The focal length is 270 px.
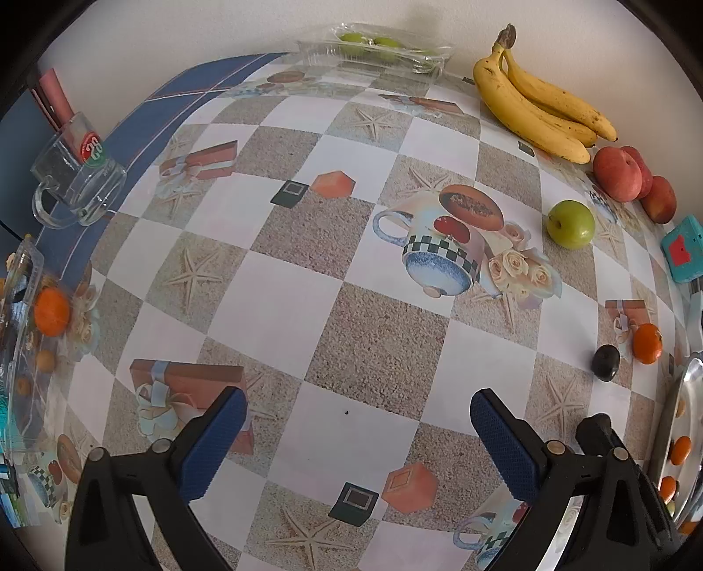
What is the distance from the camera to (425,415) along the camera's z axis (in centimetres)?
13.5

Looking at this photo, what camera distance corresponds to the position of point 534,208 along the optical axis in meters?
0.181

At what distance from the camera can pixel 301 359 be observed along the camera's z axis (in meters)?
0.143

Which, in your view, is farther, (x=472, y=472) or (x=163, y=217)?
(x=163, y=217)

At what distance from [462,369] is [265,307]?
0.119 metres

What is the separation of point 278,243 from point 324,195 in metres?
0.048

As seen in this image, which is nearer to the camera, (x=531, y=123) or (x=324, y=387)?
(x=324, y=387)

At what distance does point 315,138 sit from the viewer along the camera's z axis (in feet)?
0.639

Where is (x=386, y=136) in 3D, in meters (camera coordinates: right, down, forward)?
(0.027, -0.149, 0.197)

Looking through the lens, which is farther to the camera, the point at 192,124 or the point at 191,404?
the point at 192,124

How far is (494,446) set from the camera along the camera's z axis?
8.2 centimetres

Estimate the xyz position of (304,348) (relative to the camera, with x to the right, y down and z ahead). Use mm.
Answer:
(-28, 21, 145)

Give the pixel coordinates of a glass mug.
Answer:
(75, 185)

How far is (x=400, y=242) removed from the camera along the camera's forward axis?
6.55 inches

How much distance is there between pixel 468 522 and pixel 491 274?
159 mm

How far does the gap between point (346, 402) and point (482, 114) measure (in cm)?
32.6

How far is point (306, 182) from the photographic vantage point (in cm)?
18.1

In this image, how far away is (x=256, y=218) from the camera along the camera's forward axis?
0.561ft
